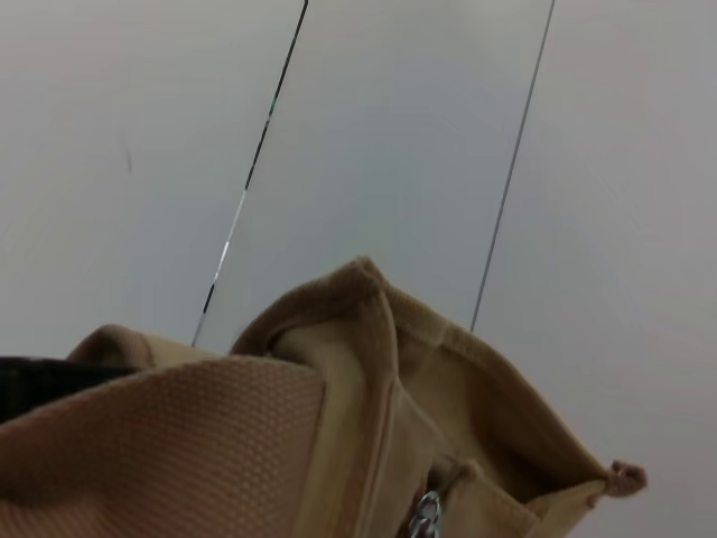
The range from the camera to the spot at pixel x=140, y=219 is 808 mm.
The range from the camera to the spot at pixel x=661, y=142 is 635 mm.
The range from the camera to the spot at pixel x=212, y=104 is 868 mm.
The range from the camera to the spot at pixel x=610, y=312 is 609 mm.
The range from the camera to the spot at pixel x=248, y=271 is 873 mm.
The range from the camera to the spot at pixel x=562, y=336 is 618 mm.
